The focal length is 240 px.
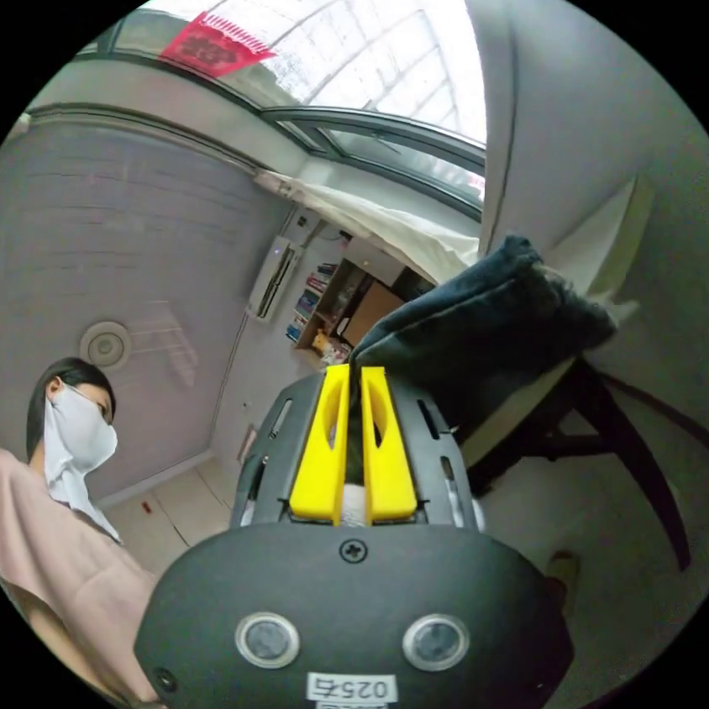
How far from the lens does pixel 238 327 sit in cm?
282.3

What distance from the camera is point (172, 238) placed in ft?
4.827

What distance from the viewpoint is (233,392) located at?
10.545 ft

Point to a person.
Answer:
[63,493]

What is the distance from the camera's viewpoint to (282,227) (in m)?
2.321

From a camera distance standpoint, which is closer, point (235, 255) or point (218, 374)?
point (235, 255)

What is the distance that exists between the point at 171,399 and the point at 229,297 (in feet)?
5.103

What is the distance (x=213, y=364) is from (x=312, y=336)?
5.378 ft

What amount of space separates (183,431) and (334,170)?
395.3 centimetres

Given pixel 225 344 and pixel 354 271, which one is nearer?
pixel 354 271

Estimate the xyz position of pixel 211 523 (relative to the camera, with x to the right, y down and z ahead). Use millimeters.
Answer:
(-2379, 2721, 2836)

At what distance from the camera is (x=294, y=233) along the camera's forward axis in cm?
224.5

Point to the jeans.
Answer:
(491, 317)

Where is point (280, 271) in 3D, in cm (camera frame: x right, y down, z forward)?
(-74.6, -84.3, 226.6)

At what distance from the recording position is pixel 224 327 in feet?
8.600

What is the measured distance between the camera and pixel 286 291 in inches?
94.54

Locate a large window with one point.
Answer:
(349,56)

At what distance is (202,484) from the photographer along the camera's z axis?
3.352 m

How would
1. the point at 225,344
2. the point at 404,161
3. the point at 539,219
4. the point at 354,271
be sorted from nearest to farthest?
the point at 539,219
the point at 404,161
the point at 354,271
the point at 225,344

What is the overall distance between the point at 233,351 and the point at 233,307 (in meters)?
0.727
